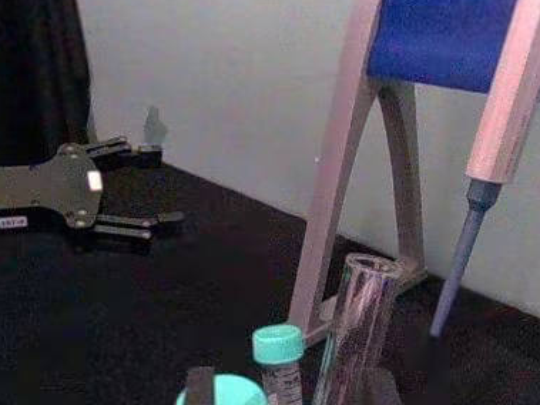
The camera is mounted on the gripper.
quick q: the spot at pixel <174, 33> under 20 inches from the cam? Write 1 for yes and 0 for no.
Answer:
0
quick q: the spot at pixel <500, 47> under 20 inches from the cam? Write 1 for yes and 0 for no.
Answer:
1
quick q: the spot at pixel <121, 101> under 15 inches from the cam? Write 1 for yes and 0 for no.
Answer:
0
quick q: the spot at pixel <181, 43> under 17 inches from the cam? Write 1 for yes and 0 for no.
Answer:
0
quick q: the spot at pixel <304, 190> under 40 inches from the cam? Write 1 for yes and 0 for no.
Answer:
1
